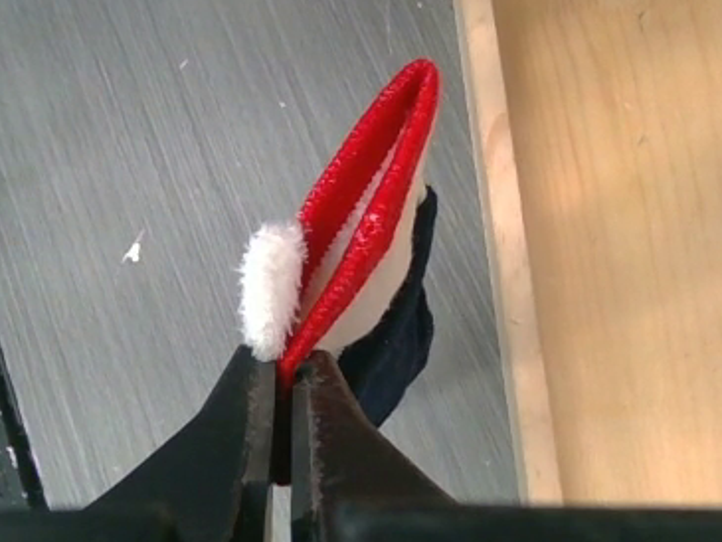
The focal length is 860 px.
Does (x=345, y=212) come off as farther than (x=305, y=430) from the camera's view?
Yes

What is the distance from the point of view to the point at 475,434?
48.6 cm

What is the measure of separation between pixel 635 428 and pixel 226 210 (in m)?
0.26

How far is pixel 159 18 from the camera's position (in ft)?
1.75

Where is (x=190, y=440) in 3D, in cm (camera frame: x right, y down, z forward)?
(-1.9, 1.9, 9.6)

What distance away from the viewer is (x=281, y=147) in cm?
51.6

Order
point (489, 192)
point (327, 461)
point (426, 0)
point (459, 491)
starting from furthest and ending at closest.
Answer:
point (426, 0)
point (459, 491)
point (489, 192)
point (327, 461)

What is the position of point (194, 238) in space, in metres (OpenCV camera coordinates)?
(-0.101, -0.020, 0.514)

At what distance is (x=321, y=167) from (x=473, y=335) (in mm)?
133

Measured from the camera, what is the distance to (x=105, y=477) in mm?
501

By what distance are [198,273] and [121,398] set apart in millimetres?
88

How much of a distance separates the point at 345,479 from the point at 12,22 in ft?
1.78

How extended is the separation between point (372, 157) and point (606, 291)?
36.9 cm

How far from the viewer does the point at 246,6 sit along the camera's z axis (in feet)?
1.74

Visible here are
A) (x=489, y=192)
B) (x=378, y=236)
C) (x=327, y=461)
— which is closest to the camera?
(x=327, y=461)

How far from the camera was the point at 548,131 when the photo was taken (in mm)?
498

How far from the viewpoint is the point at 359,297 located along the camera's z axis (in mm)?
143

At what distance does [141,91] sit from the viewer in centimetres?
52.9

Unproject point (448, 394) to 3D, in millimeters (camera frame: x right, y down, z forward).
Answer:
(48, 70, 490)

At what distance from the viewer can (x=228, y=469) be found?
88mm

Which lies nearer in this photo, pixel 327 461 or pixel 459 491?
pixel 327 461

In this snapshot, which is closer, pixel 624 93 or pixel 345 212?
pixel 345 212

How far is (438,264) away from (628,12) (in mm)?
182
